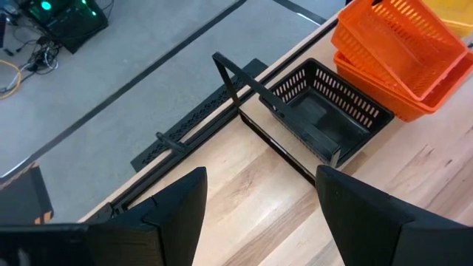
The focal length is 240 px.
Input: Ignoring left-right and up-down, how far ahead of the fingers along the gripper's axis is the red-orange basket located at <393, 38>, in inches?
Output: That'd be 12.0 inches.
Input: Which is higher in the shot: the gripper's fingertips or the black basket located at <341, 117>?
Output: The black basket located at <341, 117> is higher in the shot.
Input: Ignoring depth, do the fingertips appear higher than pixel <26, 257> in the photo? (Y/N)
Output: Y.
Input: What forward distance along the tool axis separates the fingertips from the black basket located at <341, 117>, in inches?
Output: 11.2 inches more.
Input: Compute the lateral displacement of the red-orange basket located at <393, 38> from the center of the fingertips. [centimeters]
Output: 23.1 centimeters right.
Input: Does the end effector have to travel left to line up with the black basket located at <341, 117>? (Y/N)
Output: N
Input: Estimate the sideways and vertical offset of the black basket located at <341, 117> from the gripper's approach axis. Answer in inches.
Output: Shift 6.2 inches right and 2.0 inches down.
